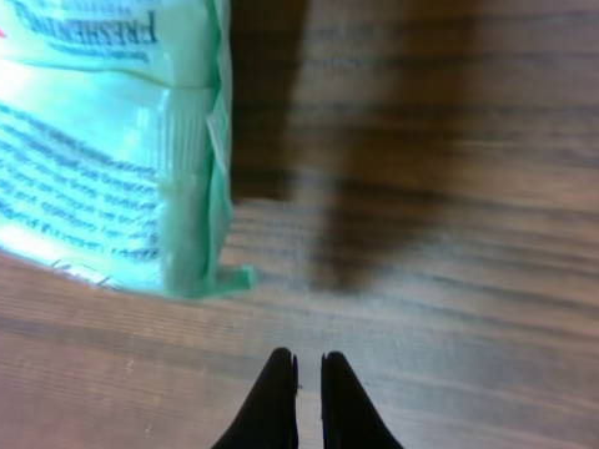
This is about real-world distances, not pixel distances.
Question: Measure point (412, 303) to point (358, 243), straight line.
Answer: 0.022 meters.

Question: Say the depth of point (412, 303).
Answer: 0.104 meters.

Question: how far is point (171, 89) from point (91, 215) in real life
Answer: 0.025 meters.

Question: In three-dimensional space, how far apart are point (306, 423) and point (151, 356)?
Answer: 0.057 meters.

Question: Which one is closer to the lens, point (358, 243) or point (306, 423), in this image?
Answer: Point (358, 243).

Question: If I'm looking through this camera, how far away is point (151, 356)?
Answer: 0.139 meters.

